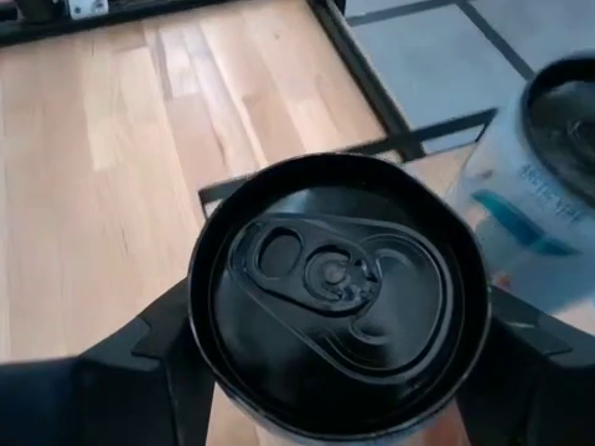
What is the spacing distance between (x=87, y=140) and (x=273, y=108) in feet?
0.733

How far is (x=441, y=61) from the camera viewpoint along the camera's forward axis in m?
1.774

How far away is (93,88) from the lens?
19.85 inches

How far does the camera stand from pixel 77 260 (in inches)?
15.41

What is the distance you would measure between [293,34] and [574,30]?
1.983 meters

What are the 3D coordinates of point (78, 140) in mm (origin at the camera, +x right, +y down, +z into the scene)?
(-257, -97, 463)

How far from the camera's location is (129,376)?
5.6cm

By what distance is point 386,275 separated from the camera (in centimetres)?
8.6

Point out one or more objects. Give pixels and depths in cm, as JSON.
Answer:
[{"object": "can", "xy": [326, 288], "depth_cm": 8.5}]

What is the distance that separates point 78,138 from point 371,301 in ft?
1.583

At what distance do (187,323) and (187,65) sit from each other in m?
0.522

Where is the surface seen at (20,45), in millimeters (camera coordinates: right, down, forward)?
(-383, -246, 540)

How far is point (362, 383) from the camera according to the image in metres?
0.079

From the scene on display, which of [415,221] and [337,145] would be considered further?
[337,145]

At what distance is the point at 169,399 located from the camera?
0.228ft

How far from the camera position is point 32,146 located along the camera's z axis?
0.456 meters

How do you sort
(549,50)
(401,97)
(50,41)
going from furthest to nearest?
(549,50), (401,97), (50,41)

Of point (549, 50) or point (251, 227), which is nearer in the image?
point (251, 227)
